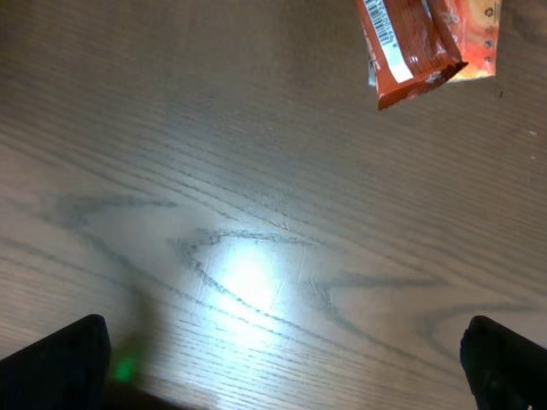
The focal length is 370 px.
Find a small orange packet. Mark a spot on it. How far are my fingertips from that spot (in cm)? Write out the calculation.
Where the fingertips would meet: pixel (280, 336), depth: about 9.5 cm
Small orange packet: pixel (416, 62), depth: about 20.0 cm
Forward = object depth - fingertip depth = 20.0 - 9.5 = 10.5 cm
Right of the fingertips: about 7.3 cm
Down from the fingertips: about -11.2 cm
Distance = sqrt(forward^2 + right^2 + down^2) = sqrt(10.5^2 + 7.3^2 + (-11.2)^2) = 17.0 cm
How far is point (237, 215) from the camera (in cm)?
28.0
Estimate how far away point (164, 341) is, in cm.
31.5
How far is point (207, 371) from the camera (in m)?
0.327
